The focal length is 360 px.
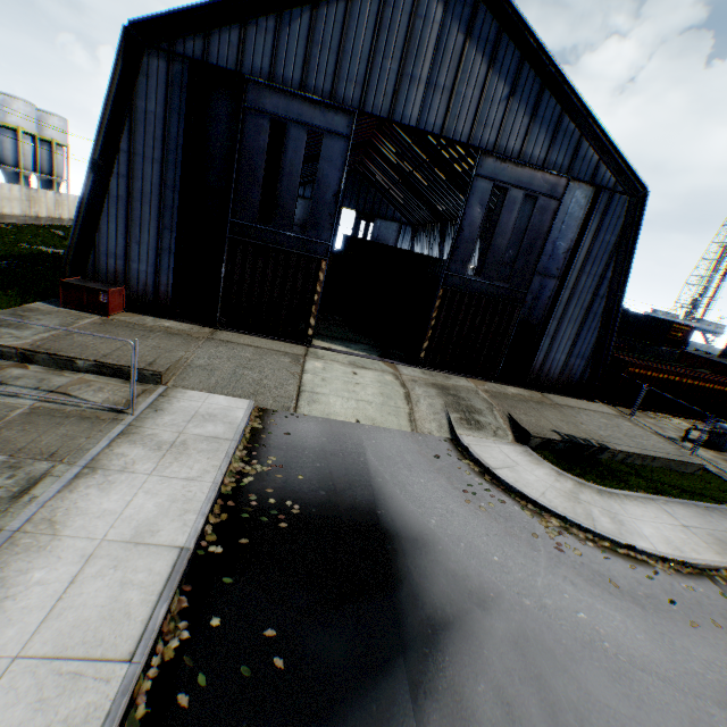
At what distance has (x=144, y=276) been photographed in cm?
1672

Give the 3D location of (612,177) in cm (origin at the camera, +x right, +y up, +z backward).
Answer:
(1193, 889, -1739)

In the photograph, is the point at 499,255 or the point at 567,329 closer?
the point at 499,255

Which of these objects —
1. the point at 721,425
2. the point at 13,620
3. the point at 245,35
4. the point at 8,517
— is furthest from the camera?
the point at 721,425

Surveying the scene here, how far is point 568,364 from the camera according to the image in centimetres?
2042

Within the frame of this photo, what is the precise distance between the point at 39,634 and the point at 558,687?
307 inches

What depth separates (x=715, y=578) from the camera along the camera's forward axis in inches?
377

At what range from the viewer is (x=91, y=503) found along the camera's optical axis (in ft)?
23.0

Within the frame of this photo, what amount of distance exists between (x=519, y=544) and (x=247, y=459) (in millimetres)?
7303

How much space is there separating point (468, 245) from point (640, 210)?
8.63m

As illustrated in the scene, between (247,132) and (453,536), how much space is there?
16.8 meters

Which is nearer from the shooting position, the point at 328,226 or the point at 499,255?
the point at 328,226

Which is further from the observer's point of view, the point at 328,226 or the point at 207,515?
the point at 328,226

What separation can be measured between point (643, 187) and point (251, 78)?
18323 mm

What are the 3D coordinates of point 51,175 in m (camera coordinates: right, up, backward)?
(-42.17, 25.42, -49.16)

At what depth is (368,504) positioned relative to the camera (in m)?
9.15

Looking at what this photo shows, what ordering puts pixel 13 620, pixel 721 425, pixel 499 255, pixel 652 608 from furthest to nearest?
pixel 721 425, pixel 499 255, pixel 652 608, pixel 13 620

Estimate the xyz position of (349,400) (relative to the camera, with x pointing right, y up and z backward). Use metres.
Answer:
(-0.55, -1.43, -14.09)

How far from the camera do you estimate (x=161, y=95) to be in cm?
1460

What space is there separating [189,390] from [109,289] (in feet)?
22.6

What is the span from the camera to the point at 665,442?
17141 millimetres

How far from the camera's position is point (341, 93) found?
15.2m

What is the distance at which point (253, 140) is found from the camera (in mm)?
15273
